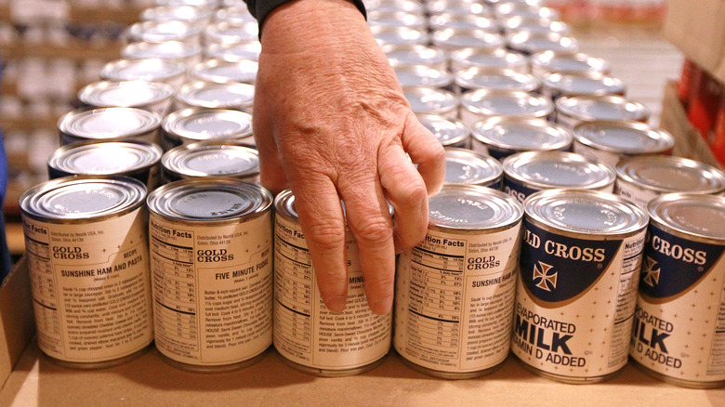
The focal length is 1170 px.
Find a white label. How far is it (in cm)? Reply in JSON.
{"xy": [311, 313], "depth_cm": 68.2}
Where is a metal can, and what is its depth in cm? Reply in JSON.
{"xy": [460, 285], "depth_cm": 66.8}
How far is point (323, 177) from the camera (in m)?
0.631
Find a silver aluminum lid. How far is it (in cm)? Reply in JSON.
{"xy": [83, 199], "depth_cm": 69.4}
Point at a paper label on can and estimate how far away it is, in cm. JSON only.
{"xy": [574, 303], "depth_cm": 67.3}
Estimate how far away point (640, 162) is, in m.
0.792
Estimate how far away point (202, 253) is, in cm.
65.9
